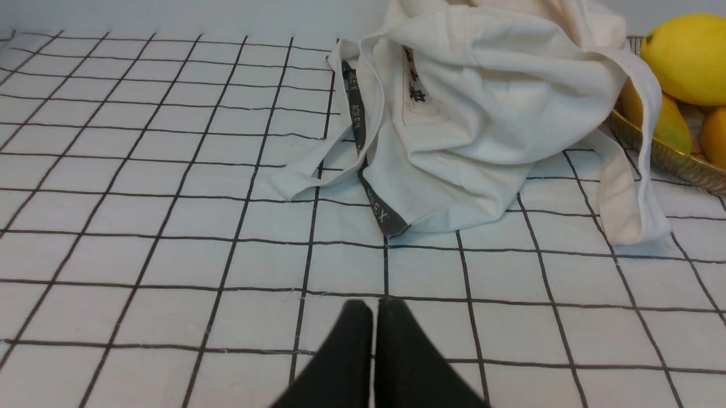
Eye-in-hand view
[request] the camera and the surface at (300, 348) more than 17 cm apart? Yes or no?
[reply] Yes.
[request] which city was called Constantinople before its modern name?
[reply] Istanbul was formerly called Constantinople.
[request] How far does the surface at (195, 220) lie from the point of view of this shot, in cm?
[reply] 32.4 cm.
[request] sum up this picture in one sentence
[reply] A crumpled white cloth item with a dark lettered strip lies on a white surface with a black grid, next to a gold-coloured container of yellow fruit-like objects, with a dark gripper at the bottom edge.
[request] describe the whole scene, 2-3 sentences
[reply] The view looks across a white surface marked with a black grid, and most of the near area is empty. Toward the back there's a bunched-up white fabric item with loose straps, and to its right a gold-coloured container holding yellow, fruit-like items. The dark tips of the gripper poke in at the bottom.
